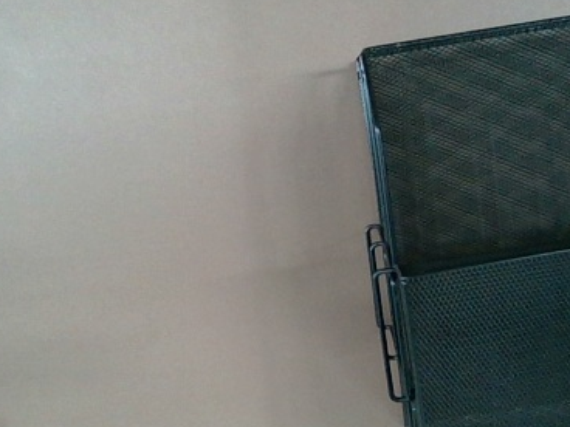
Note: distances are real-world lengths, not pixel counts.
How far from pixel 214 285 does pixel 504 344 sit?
0.252 metres

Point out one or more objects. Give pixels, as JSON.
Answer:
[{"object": "mesh basket", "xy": [549, 257]}]

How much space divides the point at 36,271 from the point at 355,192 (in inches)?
10.96

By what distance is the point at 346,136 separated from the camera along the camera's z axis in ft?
1.589

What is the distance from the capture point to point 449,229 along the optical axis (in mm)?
491

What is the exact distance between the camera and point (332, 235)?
1.637 ft

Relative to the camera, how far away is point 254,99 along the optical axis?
1.581 ft

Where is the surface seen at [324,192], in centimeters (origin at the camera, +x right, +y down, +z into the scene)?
(3.3, -1.7, 49.3)

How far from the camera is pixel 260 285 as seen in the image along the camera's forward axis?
0.509 m

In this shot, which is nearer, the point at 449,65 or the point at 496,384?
the point at 449,65

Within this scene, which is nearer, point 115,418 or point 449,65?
point 449,65

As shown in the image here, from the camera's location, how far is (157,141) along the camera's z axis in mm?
491

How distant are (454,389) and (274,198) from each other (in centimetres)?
22.7

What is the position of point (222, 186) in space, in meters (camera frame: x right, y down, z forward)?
(-0.051, -0.022, 0.495)

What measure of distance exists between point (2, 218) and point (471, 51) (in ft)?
1.328

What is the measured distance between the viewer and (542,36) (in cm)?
46.1

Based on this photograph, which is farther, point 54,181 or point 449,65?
point 54,181

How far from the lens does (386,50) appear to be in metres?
0.466
